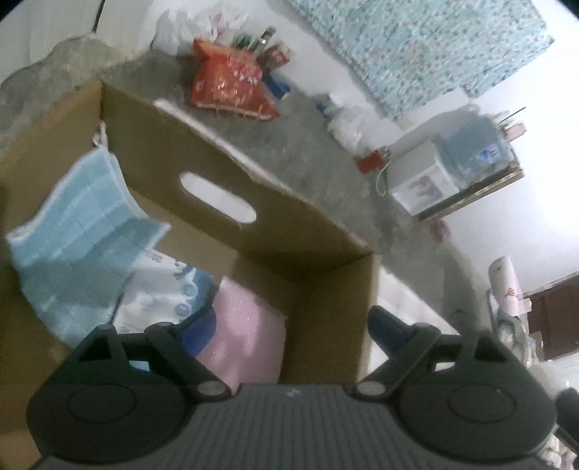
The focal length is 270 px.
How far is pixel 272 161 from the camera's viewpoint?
3.329 ft

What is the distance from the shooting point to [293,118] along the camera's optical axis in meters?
1.214

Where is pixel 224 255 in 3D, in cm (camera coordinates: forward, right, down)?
(25.9, -6.5, 0.9)

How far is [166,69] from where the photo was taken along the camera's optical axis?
834 mm

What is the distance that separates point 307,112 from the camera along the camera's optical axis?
4.286 ft

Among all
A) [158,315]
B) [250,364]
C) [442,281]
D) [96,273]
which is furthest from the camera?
[442,281]

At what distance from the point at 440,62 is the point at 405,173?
0.699 m

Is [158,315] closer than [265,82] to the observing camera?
Yes

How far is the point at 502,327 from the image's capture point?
51.1 cm

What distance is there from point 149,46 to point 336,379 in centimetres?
131.4

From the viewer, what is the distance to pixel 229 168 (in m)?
0.199

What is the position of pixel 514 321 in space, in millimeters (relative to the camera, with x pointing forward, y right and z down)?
(496, 576, 196)

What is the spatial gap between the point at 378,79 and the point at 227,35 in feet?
2.652

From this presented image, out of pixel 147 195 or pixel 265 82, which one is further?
pixel 265 82

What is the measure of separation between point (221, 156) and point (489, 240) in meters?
2.200

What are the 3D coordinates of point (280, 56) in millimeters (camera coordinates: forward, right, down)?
(1193, -56, -1018)

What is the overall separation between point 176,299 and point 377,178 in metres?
1.475

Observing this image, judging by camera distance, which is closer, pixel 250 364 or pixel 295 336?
pixel 250 364

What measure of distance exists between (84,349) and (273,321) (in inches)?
7.75

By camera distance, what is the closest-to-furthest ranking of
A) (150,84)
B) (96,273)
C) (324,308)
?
1. (96,273)
2. (324,308)
3. (150,84)

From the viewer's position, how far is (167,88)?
81.0 cm

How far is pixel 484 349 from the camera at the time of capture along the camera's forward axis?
69mm

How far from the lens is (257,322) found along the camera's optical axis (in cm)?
23.9
